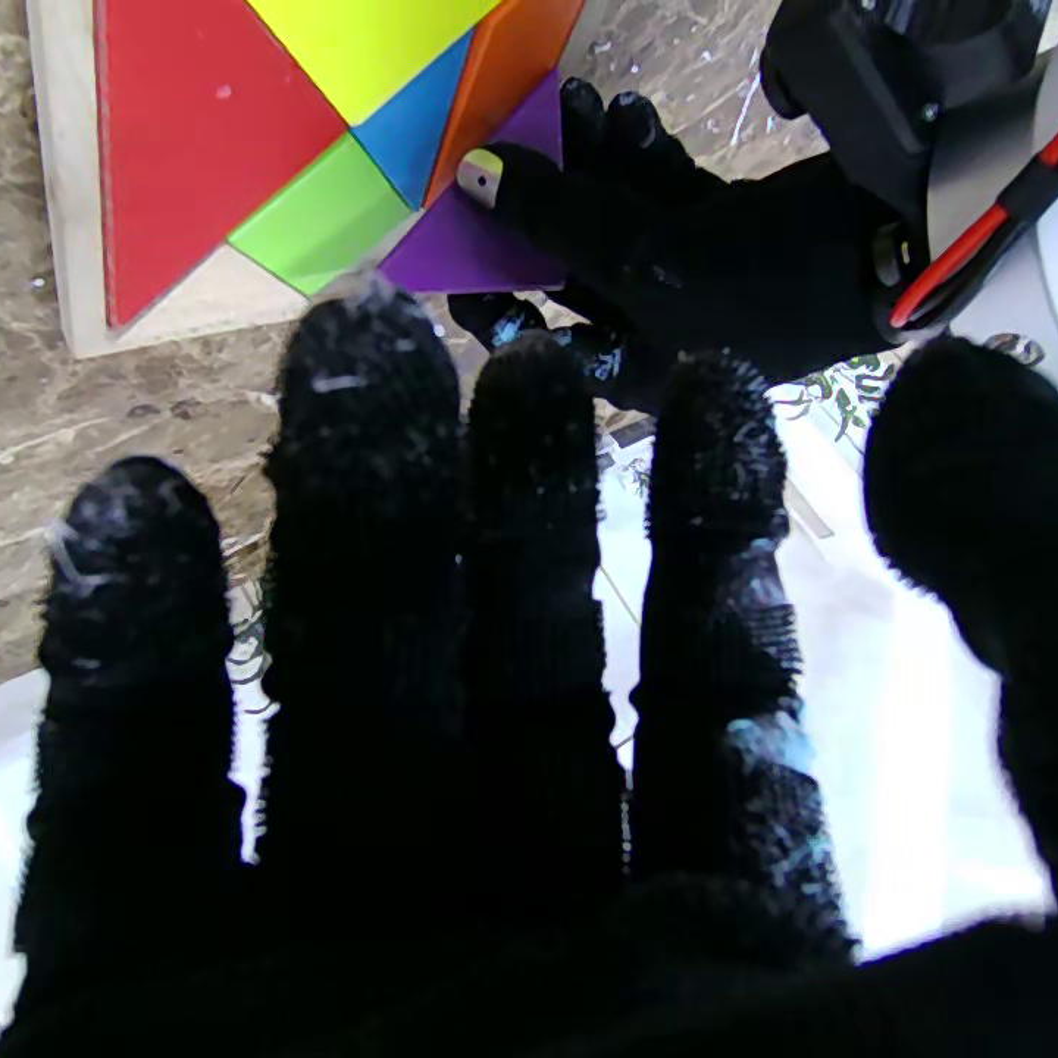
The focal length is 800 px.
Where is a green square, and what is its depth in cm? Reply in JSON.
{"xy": [331, 215], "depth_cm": 25.7}
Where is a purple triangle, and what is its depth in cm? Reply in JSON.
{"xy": [460, 254], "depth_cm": 23.9}
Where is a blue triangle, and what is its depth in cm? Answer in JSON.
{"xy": [401, 134], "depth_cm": 24.2}
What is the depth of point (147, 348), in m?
0.285
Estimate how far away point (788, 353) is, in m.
0.213
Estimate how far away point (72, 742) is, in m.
0.083
